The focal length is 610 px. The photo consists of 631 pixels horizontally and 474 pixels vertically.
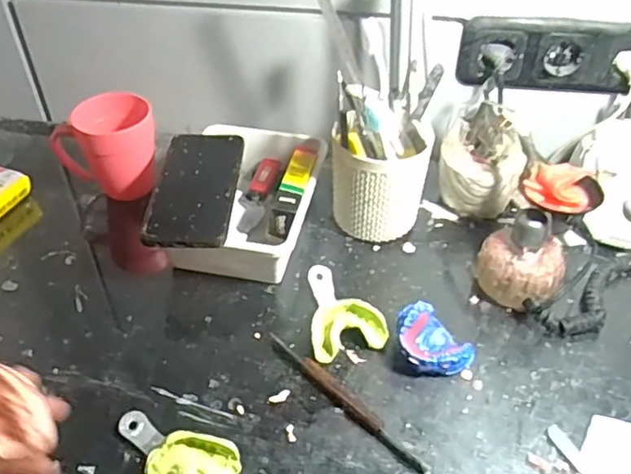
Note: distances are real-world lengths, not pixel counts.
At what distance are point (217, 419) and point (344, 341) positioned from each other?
12.6 centimetres

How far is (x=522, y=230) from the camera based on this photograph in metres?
0.54

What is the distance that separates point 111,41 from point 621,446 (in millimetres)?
668

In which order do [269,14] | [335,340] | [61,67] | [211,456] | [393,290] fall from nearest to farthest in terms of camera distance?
[211,456]
[335,340]
[393,290]
[269,14]
[61,67]

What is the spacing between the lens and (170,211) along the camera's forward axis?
0.56 m

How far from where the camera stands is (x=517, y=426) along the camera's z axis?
0.48 meters

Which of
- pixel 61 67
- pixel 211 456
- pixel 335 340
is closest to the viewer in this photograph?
pixel 211 456

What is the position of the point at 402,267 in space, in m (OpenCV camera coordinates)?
(0.086, 0.031, 0.607)

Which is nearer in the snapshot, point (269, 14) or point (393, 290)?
point (393, 290)

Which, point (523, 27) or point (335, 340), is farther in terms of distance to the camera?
point (523, 27)

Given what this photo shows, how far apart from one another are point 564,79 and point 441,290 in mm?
286

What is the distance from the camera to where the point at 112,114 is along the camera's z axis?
25.79 inches

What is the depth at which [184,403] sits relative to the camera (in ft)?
1.62

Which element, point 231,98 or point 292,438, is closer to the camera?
point 292,438

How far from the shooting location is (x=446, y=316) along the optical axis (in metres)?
0.56

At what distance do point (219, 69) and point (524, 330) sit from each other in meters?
0.45

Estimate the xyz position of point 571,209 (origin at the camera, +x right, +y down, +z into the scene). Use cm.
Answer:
(21.7, -2.3, 51.7)

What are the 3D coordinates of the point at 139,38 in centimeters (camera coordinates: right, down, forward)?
(-20.8, -23.3, 71.5)

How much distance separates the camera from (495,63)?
2.145 ft

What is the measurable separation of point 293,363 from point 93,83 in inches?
17.73

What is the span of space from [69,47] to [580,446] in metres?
0.69

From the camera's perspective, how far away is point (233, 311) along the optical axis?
1.847 ft

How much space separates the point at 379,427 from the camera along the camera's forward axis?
18.59 inches
